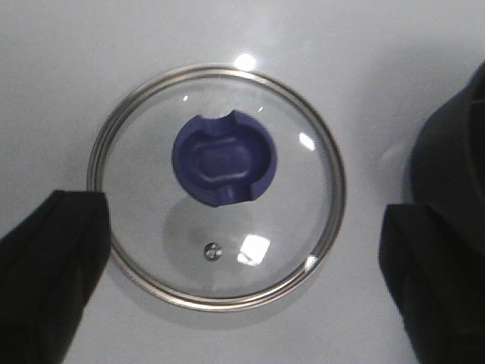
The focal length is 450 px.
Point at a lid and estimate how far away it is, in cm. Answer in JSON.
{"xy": [216, 166], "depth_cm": 26.5}
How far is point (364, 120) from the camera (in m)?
0.34
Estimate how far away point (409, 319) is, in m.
0.09
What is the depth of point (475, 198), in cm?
23.4
